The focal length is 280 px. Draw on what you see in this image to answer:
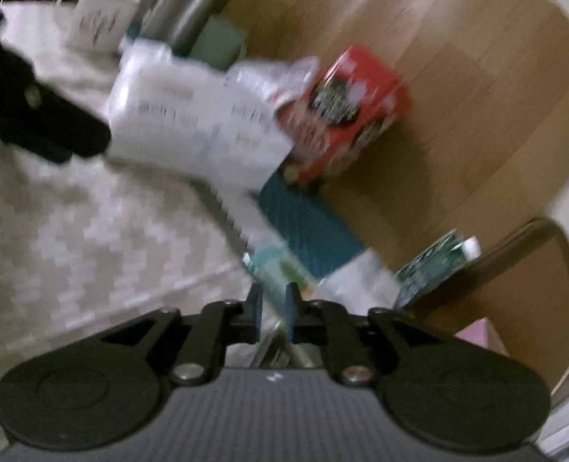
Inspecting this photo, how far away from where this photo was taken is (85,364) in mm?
50

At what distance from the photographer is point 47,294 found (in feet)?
0.332

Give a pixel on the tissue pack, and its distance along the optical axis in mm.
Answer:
[200,130], 192 mm

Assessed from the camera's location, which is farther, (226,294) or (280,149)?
(280,149)

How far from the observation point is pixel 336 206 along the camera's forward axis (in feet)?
1.435

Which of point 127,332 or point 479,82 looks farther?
point 479,82

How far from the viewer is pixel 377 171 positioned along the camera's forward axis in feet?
1.303

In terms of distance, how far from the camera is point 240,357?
0.155 meters

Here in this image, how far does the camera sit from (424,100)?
0.334 m

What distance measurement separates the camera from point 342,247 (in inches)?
12.91

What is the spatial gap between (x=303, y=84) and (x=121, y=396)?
424 millimetres

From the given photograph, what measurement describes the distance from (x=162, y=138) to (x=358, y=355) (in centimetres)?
18.4

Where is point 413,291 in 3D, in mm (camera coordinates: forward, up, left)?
(335, -79, -168)

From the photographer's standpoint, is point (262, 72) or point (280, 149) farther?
point (262, 72)

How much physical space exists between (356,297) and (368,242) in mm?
208

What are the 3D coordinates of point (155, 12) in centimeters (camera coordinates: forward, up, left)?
(34.3, 37.9, 22.1)

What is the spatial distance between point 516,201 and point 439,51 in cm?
23.7

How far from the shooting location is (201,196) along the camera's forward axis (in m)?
0.222
